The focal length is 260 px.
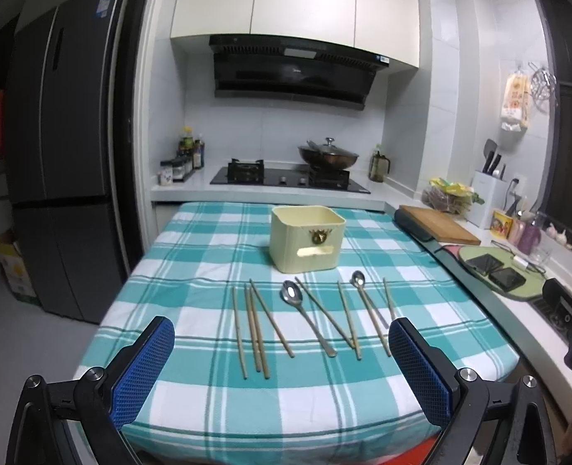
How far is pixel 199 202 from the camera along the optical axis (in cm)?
101.0

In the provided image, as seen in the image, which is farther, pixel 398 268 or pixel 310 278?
pixel 398 268

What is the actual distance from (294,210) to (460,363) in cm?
53.7

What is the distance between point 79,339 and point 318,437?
149.4 centimetres

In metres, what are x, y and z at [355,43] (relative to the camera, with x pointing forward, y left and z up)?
(0.965, -0.342, 0.926)

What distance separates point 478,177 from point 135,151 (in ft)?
4.815

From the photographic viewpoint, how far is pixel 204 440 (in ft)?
0.750

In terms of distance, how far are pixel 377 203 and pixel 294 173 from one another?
524 mm

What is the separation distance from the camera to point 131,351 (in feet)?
0.242

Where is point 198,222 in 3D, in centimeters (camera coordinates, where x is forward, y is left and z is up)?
(83.7, 29.9, 3.7)

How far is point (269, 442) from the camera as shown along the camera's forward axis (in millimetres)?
241

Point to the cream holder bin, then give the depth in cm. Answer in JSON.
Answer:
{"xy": [307, 237], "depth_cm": 57.2}

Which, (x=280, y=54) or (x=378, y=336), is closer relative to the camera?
(x=378, y=336)

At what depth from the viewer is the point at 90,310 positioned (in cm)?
110.6

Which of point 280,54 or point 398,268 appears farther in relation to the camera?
point 280,54

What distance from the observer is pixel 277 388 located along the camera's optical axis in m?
0.314

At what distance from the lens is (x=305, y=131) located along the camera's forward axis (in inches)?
58.60

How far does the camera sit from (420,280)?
611mm
